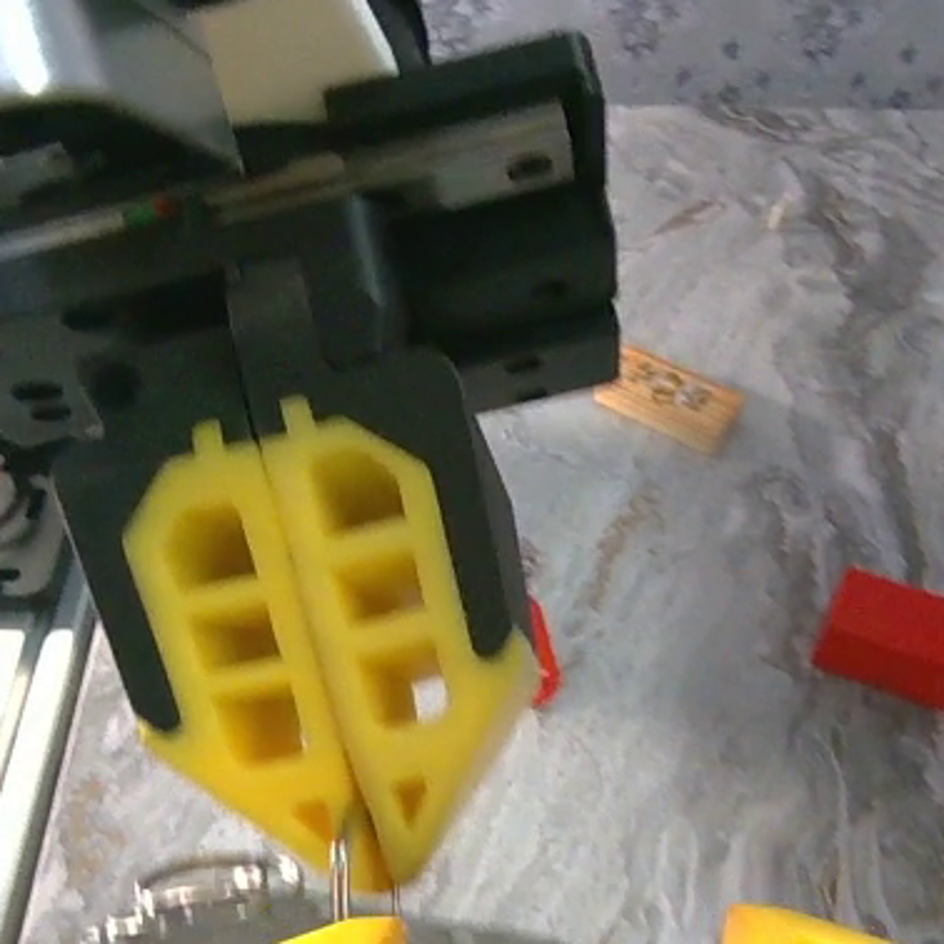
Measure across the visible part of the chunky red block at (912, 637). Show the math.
Actual span ≈ 4.0 cm
Edges: (894, 695), (928, 590)
Span in pixels = √((928 - 894)² + (695 - 590)²) = 110 px
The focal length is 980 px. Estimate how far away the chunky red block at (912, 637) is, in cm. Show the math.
Distance from the camera = focal length · actual span / span in pixels = 980 · 4.0 / 110 = 35.6 cm
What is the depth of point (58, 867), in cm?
31.5
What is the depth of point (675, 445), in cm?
43.3
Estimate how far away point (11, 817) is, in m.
0.324
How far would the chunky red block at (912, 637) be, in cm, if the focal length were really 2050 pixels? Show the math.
Distance from the camera = focal length · actual span / span in pixels = 2050 · 4.0 / 110 = 74.5 cm
